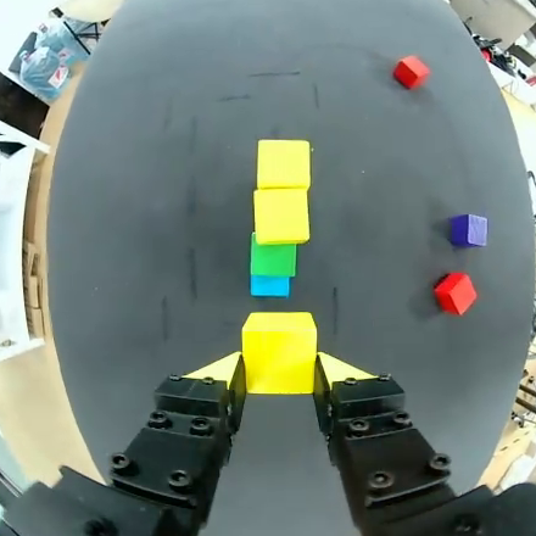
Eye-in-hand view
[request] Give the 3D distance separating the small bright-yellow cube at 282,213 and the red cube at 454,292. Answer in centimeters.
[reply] 19 centimeters
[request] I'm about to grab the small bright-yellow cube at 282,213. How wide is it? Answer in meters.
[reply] 0.03 meters
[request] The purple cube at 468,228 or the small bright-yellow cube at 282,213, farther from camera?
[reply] the purple cube
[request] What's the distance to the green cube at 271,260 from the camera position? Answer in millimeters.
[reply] 174 millimeters
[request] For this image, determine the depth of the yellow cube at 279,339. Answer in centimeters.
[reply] 11 centimeters
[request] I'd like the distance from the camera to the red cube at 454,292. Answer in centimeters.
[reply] 20 centimeters
